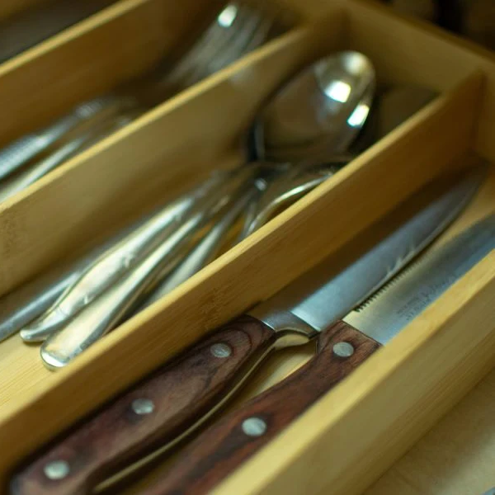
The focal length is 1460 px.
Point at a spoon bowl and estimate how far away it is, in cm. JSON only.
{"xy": [317, 110], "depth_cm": 56.9}
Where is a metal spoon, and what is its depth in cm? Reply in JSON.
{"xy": [269, 129], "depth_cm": 56.8}
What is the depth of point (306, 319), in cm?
49.0
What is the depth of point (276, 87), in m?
0.57
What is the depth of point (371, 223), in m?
0.53
